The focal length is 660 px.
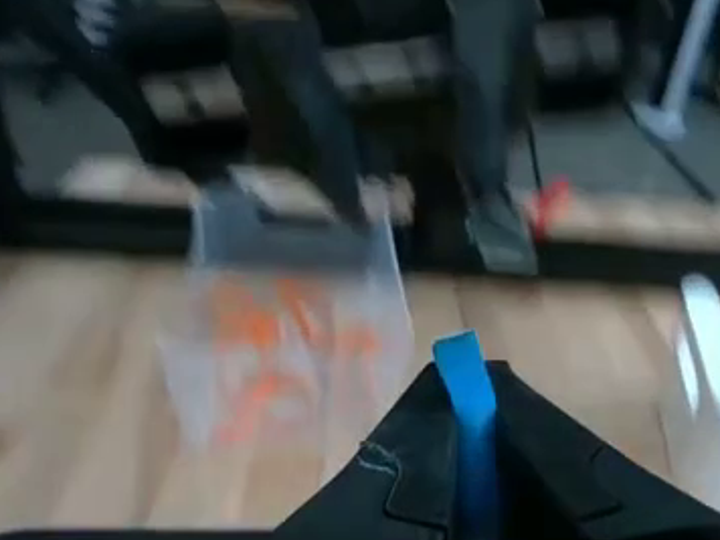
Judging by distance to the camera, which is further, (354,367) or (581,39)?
(354,367)

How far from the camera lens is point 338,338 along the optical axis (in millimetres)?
480

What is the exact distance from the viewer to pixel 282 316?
1.642ft

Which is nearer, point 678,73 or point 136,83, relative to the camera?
point 136,83

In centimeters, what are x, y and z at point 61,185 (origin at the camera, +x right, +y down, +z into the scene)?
(-27.3, -7.8, 63.0)

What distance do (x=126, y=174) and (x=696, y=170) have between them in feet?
10.329

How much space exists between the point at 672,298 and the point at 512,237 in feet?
0.503

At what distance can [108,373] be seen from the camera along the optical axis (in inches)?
17.40

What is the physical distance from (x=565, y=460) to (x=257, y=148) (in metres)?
0.185

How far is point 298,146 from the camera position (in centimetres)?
20.9

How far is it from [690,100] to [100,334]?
14.736 feet

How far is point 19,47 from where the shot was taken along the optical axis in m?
0.480

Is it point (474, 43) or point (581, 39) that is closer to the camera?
point (474, 43)

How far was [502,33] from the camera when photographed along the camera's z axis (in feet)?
0.669

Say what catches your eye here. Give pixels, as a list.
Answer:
- blue rubber band (464,379)

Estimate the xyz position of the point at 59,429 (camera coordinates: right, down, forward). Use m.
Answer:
(-0.175, 0.094, 0.398)

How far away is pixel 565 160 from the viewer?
312.4cm

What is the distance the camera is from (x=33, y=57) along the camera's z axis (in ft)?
1.586
